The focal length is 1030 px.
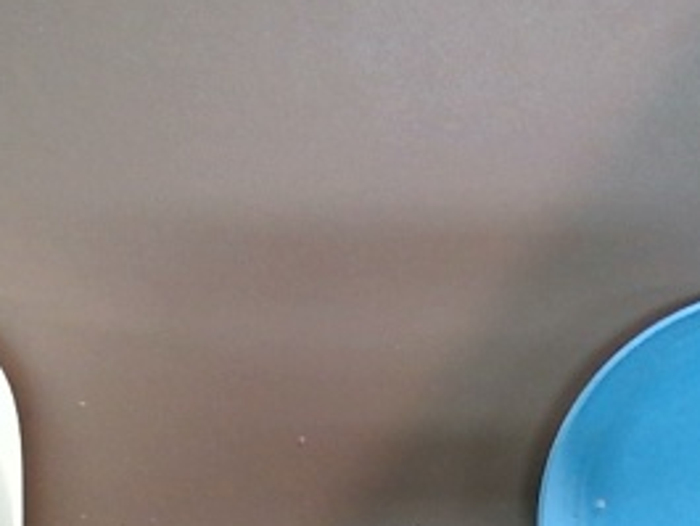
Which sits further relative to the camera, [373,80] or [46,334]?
[46,334]

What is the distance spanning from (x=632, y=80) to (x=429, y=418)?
6.40 inches

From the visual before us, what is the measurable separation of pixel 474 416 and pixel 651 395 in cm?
7.5

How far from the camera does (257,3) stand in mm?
416

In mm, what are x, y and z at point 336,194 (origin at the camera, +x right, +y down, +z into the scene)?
(-4, -27, 423)

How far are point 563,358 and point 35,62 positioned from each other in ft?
0.794

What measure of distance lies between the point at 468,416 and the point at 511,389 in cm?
2.1

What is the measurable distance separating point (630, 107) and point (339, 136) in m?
0.117

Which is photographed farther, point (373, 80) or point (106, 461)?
point (106, 461)

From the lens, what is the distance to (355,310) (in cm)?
42.9

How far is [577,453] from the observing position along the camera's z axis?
41.5 cm

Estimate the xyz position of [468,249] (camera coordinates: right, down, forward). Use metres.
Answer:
(0.050, -0.005, 0.421)

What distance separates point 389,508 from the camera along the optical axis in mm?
440

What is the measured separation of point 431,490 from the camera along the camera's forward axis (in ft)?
1.433

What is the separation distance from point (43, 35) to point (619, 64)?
0.226 meters

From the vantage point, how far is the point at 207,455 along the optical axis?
0.445m

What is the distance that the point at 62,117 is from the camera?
43.0cm

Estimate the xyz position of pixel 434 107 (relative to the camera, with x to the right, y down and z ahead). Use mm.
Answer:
(35, -62, 414)

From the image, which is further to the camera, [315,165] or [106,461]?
[106,461]

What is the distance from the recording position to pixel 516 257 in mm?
419

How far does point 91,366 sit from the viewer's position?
0.444 m
